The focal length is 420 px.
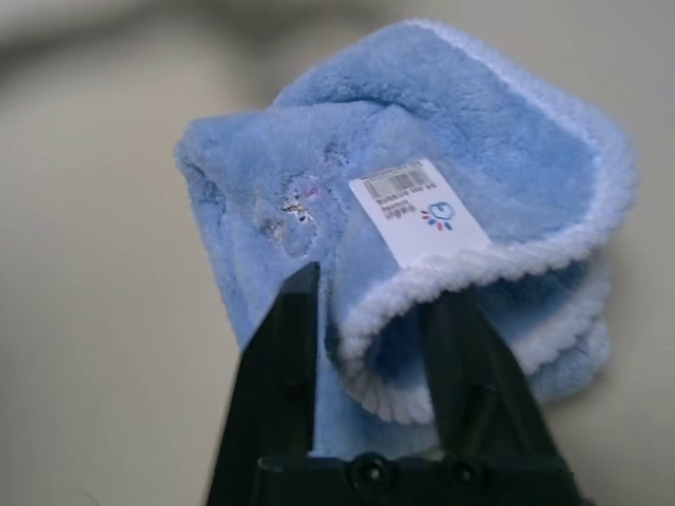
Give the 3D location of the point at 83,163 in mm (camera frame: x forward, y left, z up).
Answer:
(247, 148, 53)

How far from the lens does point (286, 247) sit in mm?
151

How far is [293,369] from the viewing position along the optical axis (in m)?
0.08

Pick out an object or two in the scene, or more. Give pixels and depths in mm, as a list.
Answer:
- white printed label (419, 209): 127 mm

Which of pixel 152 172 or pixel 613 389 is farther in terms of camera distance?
pixel 152 172

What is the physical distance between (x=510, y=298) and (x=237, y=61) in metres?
0.22

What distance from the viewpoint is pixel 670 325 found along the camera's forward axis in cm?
14.9

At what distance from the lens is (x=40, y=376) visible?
0.625ft

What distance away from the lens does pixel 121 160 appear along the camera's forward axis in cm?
24.2

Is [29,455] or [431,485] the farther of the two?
[29,455]

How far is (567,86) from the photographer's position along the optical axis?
0.19 meters

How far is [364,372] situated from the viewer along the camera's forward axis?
0.12 metres

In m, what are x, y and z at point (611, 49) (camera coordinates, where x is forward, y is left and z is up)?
(0.195, -0.133, 0.097)

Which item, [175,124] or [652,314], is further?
[175,124]

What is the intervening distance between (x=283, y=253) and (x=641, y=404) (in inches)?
5.34

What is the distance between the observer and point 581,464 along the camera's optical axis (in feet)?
0.46

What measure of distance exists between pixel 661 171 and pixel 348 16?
0.19m

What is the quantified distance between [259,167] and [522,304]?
0.340 ft
